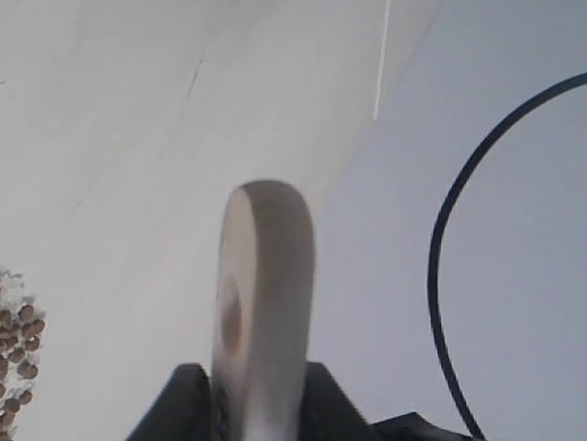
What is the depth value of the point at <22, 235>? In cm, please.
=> 28.4 cm.
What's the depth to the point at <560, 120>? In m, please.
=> I'd estimate 0.866 m.
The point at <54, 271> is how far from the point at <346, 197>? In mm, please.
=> Best guess: 516 mm.
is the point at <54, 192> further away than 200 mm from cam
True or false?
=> True
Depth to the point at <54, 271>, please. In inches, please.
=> Roughly 12.3 in from the viewpoint.
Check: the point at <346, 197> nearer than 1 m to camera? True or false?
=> True
